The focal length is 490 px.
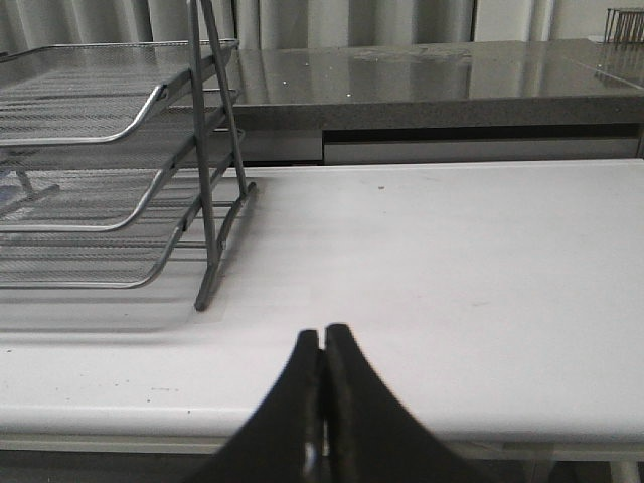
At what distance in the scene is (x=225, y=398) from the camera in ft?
1.137

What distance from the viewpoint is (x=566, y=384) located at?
0.346 m

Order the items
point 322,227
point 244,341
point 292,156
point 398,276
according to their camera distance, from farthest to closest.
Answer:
1. point 292,156
2. point 322,227
3. point 398,276
4. point 244,341

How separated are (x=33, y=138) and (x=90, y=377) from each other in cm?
18.4

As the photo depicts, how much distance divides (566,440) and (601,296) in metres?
0.171

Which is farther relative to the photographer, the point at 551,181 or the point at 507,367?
the point at 551,181

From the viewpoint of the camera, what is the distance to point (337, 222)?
58.6cm

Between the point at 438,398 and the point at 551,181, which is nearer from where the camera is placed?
the point at 438,398

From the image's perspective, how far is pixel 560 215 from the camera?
58.0cm

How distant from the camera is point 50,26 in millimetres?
1206

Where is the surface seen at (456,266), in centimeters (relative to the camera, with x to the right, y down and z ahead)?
(13.0, 3.5, 49.1)

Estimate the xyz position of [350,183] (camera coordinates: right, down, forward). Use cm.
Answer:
(3.5, -6.7, 69.3)

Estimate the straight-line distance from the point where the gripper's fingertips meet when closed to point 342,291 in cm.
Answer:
34.3

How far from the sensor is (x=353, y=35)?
1.176 meters

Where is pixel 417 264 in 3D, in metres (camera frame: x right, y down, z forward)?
(0.092, 0.034, 0.498)

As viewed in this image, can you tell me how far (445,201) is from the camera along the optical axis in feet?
2.062

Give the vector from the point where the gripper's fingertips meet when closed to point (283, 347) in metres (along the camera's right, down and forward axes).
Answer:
(-0.035, 0.061, 0.274)

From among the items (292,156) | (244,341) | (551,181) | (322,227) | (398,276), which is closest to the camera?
(244,341)

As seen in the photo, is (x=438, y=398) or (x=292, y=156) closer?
(x=438, y=398)

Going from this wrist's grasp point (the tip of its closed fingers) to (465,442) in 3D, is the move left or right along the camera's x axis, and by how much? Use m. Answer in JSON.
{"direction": "right", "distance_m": 0.090}

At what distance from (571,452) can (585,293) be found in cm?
16.7

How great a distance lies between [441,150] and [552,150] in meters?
0.158

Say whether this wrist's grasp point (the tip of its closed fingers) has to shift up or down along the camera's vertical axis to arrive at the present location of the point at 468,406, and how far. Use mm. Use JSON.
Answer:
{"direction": "down", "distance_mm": 86}

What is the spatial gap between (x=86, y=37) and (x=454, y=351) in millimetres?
1207

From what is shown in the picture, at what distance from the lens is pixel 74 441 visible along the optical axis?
349 mm

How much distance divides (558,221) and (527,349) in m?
0.242

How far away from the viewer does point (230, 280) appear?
19.03 inches
